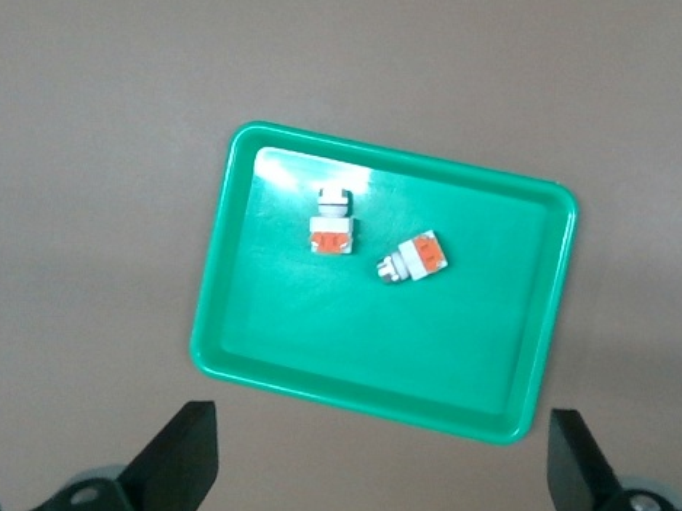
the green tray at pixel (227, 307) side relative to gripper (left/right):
left
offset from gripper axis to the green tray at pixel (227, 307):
left by 183 mm / down by 54 mm
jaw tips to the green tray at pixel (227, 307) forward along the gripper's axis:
398 mm
